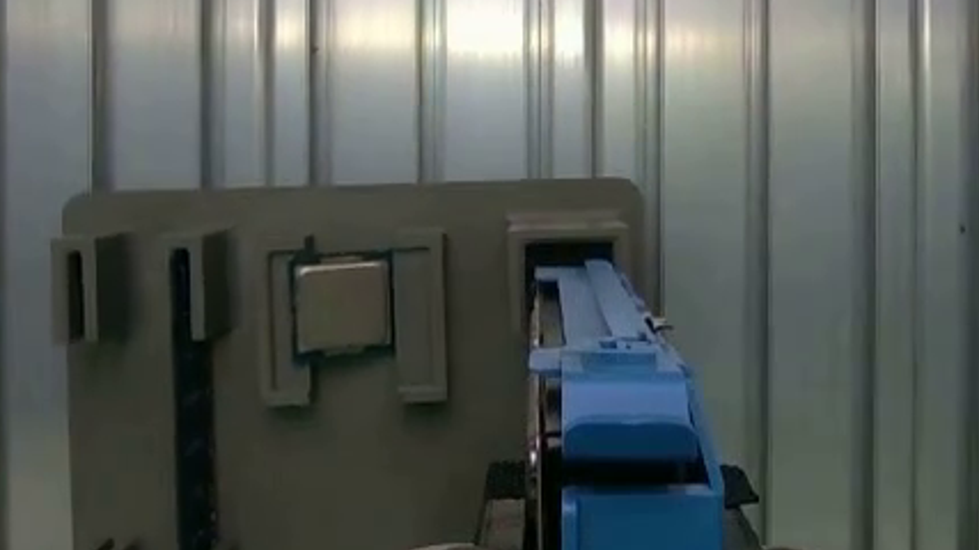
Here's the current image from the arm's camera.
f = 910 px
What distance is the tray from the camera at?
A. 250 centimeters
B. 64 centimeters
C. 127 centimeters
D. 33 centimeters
D.

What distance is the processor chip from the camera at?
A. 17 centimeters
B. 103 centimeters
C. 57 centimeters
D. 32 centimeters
D.

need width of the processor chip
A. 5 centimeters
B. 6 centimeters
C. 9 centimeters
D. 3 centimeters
D.

